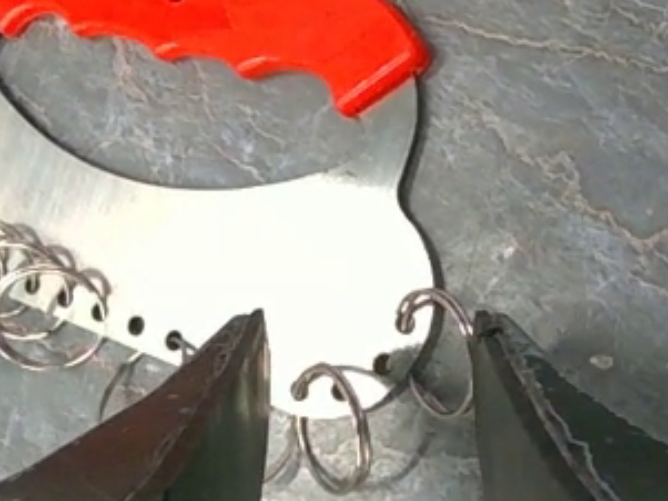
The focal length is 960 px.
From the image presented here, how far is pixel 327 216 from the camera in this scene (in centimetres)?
18.5

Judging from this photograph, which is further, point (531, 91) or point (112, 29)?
point (112, 29)

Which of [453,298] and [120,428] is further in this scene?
[453,298]

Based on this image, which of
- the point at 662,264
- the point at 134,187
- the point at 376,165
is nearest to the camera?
the point at 662,264

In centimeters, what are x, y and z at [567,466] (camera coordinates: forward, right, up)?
(8.5, 2.1, -1.9)

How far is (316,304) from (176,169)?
45mm

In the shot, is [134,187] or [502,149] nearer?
[502,149]

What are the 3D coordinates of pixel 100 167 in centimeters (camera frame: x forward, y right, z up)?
(21.2, -5.1, 1.8)

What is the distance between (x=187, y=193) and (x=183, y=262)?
14mm

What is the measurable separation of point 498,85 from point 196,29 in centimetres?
6.6

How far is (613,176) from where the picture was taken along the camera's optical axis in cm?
16.3

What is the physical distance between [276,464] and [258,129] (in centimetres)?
6.6

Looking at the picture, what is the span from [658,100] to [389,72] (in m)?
0.049

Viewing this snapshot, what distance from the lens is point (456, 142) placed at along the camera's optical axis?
176 millimetres

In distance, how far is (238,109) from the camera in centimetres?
19.9

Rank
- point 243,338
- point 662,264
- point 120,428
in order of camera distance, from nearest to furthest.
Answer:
point 120,428 < point 243,338 < point 662,264

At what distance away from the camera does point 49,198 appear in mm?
217

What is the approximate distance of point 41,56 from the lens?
0.225 meters

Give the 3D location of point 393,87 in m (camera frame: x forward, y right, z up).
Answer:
(0.182, 0.012, 0.031)

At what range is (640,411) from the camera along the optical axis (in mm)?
155

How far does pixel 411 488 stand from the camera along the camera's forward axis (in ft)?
0.560

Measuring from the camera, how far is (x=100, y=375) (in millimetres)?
204

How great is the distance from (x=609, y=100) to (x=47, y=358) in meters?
0.129
